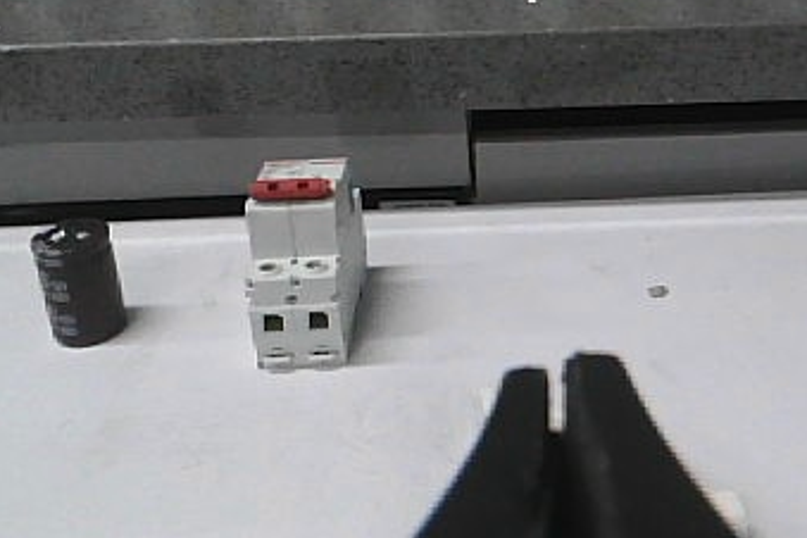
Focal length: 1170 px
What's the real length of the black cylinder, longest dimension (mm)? 51 mm
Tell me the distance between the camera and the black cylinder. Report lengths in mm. 469 mm
